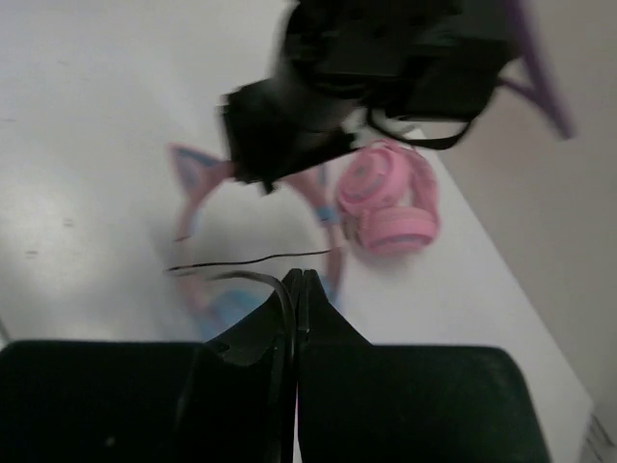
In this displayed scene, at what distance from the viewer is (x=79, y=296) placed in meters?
0.35

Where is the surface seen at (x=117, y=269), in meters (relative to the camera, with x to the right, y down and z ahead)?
(-0.199, 0.041, 0.374)

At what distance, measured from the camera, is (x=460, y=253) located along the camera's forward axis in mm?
673

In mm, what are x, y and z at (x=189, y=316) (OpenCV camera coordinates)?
(-134, 92, 395)

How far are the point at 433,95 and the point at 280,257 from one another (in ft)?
1.03

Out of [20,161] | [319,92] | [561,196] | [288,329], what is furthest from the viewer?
[561,196]

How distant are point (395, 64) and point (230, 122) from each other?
0.474 ft

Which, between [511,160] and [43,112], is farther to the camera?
[511,160]

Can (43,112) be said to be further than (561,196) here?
No

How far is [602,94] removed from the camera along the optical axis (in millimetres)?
526

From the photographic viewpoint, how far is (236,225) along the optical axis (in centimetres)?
46.0

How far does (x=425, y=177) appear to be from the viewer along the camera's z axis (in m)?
0.62

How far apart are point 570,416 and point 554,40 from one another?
637 mm

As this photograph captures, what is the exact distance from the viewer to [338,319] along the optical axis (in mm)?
94

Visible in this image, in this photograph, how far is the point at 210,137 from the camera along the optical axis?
48.3 centimetres

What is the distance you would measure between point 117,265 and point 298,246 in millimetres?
213

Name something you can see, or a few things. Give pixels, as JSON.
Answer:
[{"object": "cable", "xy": [231, 275]}]

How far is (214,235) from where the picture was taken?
440 mm
